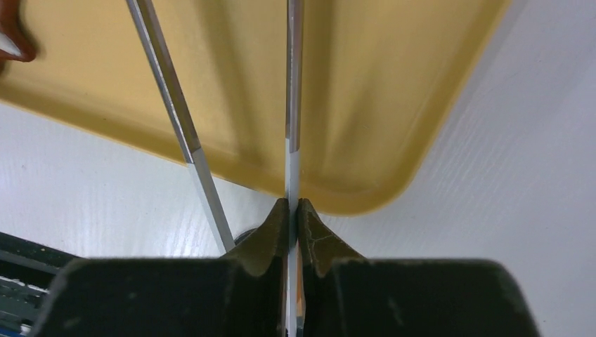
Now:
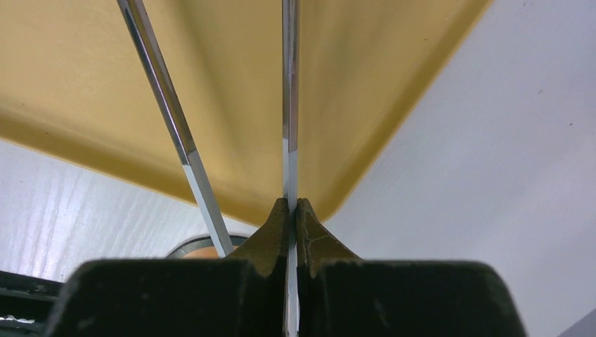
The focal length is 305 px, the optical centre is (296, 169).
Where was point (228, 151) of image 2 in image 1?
[269, 121]
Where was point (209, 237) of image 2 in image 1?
hidden
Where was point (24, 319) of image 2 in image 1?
hidden
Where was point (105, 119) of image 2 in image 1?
[150, 99]
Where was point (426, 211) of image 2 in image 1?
[550, 187]
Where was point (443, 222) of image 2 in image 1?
[585, 204]
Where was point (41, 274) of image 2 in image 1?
hidden
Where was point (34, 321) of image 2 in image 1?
hidden
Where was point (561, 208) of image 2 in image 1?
out of view
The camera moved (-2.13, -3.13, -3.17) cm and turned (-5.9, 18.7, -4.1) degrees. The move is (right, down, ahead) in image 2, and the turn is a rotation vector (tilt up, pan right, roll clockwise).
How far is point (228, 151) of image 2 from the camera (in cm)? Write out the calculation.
Match in image 1: (269, 121)
Lens distortion: small
With the camera's turn undone = (269, 121) rotated by (5.9, -18.7, 4.1) degrees = (165, 76)
Shift in y = 76 - 151 = -75 px
Pixels from centre = 76 - 169 = -93 px
Depth = (focal length * move down - pixels from centre * move ahead) / shift = (305 * (-3.13) - (-93) * (-3.17)) / (-75) = (-954.65 - 294.81) / (-75) = -1249.46 / (-75) = 16.7 cm
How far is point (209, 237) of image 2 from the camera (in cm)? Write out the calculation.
Match in image 1: hidden, so can't triangulate
Depth: about 19.8 cm
